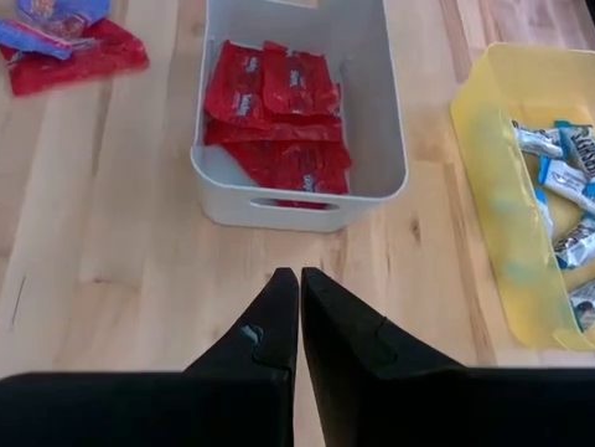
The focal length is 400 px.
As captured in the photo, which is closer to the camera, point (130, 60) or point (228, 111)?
point (228, 111)

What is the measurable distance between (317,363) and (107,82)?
1.057ft

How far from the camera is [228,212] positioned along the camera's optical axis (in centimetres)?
27.8

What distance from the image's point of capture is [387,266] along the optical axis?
0.327m

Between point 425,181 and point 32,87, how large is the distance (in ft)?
1.109

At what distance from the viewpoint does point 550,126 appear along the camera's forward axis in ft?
1.406

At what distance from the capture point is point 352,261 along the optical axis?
1.054 ft

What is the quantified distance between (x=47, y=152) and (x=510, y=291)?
37.5cm

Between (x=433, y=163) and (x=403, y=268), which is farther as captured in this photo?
(x=433, y=163)

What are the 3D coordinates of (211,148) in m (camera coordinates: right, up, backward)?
(-0.070, 0.061, -0.322)

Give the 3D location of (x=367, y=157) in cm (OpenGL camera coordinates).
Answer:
(5.4, 5.2, -31.9)

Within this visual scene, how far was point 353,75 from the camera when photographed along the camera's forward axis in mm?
360

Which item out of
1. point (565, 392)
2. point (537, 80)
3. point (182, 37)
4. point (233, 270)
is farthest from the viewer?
point (537, 80)

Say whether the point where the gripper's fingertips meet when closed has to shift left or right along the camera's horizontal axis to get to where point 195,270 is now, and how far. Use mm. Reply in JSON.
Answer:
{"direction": "left", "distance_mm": 77}

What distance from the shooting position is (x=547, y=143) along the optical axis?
0.395m

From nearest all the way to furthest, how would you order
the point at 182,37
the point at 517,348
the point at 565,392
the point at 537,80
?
the point at 565,392 → the point at 517,348 → the point at 182,37 → the point at 537,80

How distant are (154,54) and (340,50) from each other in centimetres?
16.8

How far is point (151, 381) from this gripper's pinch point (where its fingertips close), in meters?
0.078

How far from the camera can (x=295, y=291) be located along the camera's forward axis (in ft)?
0.296

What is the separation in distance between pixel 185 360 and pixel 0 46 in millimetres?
292

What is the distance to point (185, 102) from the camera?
335 mm

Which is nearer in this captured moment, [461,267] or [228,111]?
[228,111]

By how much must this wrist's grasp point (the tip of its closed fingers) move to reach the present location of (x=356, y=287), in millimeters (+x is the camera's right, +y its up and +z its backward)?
(42, -31, -205)

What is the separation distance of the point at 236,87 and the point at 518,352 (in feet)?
1.006

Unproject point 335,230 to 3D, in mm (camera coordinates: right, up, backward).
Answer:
(29, -5, -321)

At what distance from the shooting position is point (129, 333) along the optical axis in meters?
0.262

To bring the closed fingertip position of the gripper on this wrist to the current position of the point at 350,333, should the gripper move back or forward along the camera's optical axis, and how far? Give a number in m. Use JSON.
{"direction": "back", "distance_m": 0.039}
